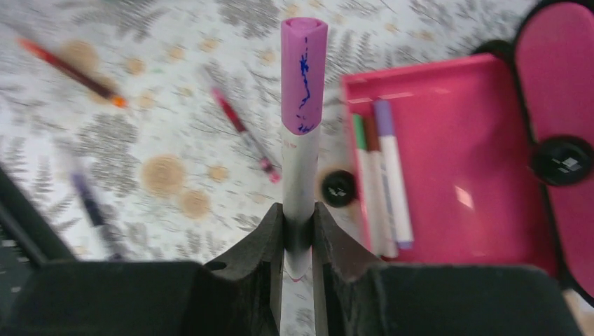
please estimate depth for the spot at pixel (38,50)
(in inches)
11.5 in.
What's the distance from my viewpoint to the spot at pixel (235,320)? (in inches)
2.0 in.
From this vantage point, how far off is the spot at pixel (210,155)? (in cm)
30.5 cm.
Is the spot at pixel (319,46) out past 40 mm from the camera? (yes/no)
Yes.
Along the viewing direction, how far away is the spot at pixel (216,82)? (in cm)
31.1 cm.
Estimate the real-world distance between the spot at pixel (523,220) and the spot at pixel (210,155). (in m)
0.286 m.
